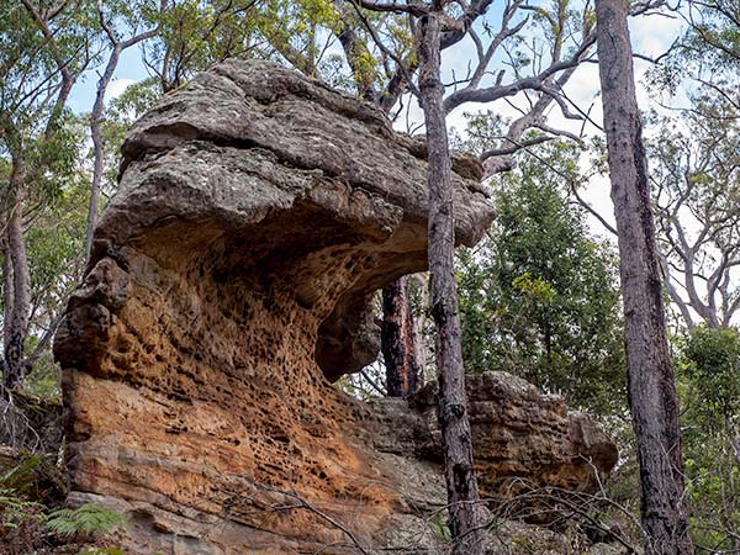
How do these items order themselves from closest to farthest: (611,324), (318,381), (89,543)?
1. (89,543)
2. (318,381)
3. (611,324)

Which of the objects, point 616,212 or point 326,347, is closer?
point 616,212

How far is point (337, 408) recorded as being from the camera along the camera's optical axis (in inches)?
455

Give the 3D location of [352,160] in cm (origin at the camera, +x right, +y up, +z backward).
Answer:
(-22, 144, -1055)

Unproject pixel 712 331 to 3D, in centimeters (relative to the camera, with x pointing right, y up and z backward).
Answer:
(646, -101, -1622)

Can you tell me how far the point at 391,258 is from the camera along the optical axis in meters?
12.3

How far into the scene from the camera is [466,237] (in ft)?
40.6

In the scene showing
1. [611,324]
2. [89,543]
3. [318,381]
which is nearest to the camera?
[89,543]

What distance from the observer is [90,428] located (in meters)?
7.83

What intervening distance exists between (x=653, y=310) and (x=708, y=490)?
24.1ft

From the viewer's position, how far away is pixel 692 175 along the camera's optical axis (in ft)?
81.0

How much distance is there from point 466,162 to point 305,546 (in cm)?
667

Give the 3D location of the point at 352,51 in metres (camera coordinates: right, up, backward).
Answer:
(-0.43, 5.46, -20.56)

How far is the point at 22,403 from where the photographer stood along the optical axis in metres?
10.6

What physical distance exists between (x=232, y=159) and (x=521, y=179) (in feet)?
38.8

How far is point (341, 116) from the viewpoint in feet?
36.9

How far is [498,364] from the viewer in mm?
15721

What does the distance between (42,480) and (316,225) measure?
411 cm

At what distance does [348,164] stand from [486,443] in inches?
168

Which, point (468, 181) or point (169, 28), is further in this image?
point (169, 28)

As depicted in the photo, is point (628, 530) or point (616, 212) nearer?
point (616, 212)

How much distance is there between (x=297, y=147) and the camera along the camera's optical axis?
10079mm

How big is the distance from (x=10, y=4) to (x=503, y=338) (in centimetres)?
1158
